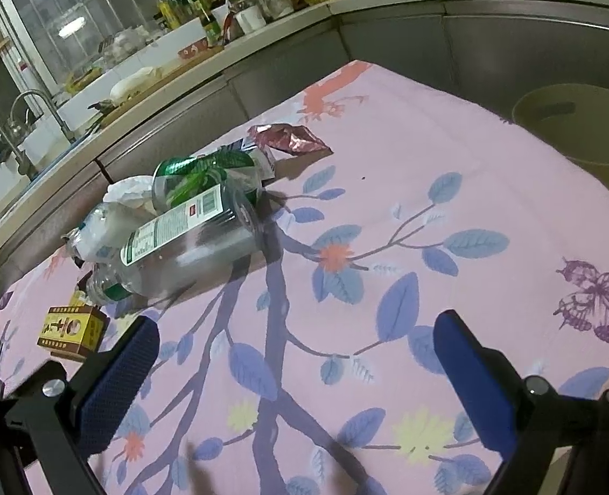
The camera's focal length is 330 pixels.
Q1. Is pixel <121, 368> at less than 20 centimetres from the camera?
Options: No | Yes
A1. Yes

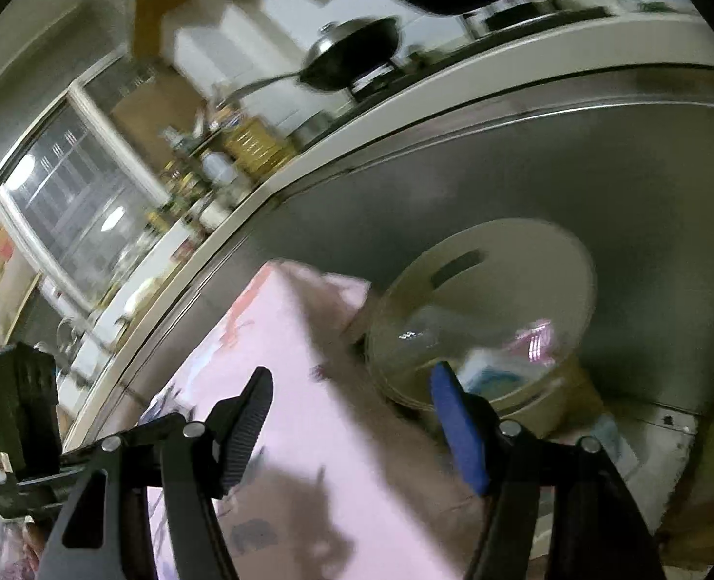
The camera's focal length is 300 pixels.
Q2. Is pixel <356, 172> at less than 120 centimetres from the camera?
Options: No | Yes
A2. Yes

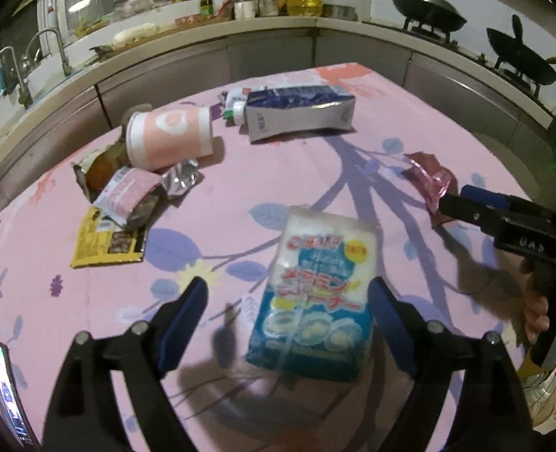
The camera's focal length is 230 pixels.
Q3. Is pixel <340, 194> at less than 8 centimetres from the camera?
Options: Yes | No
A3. No

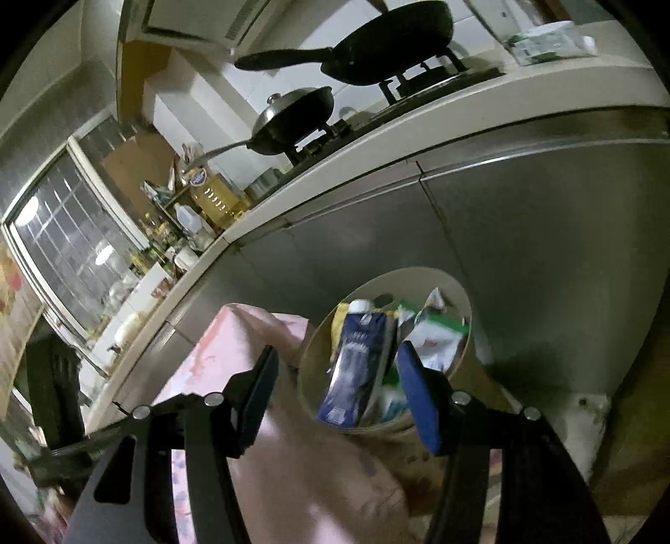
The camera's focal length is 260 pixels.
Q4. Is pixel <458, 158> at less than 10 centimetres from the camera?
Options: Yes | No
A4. No

